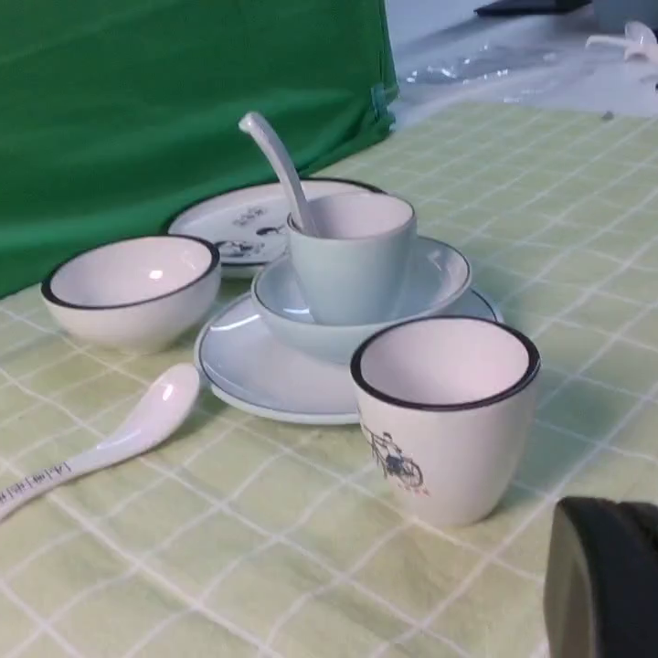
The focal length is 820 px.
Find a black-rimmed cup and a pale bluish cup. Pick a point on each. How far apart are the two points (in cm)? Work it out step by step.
Black-rimmed cup: pixel (445, 368), depth ≈ 37.2 cm
Pale bluish cup: pixel (352, 261), depth ≈ 44.0 cm
Difference across the image ≈ 6.7 cm
Depth difference = 44.0 - 37.2 = 6.8 cm
Distance = √(difference across the image² + depth difference²) = √(6.7² + 6.8²) = 9.5 cm
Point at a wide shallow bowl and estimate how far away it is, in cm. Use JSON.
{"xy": [112, 277], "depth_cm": 56.2}
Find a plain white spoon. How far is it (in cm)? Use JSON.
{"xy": [157, 417], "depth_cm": 44.2}
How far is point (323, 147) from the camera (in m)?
0.840
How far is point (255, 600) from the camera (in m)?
0.336
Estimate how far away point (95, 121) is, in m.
0.674
